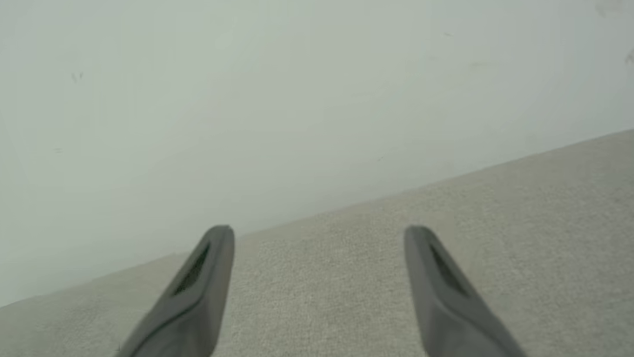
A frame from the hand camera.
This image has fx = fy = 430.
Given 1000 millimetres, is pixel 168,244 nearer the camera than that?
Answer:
Yes
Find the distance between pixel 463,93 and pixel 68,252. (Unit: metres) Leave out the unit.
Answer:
0.740
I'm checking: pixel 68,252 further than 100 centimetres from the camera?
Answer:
No
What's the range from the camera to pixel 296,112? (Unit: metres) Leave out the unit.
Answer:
0.636
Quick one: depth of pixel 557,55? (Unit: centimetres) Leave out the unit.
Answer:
57.8
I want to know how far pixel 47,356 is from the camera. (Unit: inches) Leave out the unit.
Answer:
15.7
